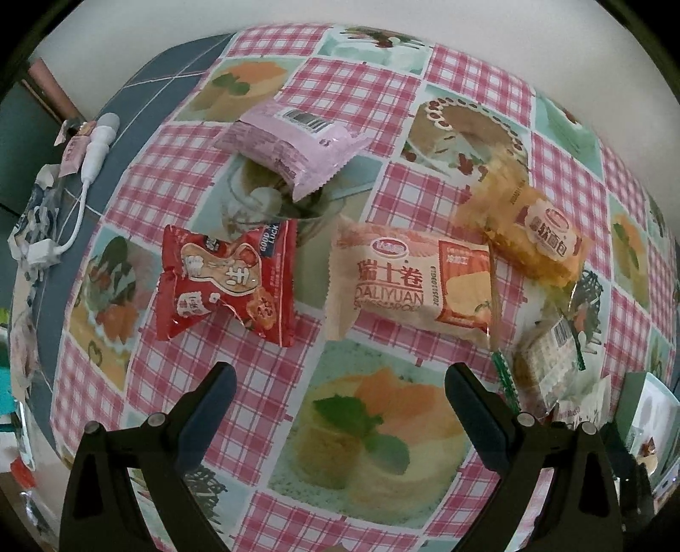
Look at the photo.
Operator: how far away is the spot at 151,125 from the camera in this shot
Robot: 20.1 cm
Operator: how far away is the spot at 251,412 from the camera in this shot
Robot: 14.2 cm
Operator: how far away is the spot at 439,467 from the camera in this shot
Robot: 13.1 cm
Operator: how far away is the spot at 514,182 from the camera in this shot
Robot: 12.7 cm
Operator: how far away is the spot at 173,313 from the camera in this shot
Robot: 11.9 cm
